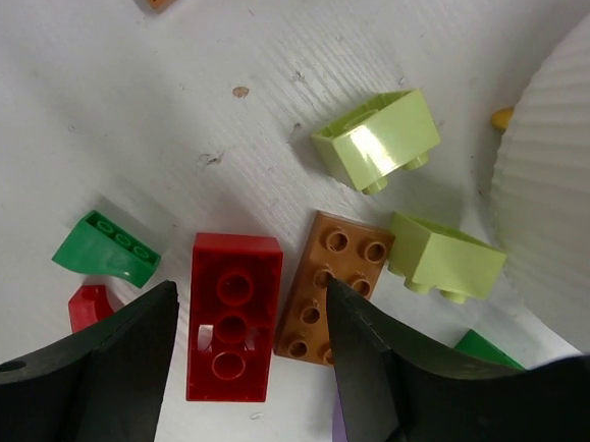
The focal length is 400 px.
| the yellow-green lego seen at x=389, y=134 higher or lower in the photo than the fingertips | higher |
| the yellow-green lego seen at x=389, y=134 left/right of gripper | right |
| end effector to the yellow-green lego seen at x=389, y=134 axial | 24 mm |
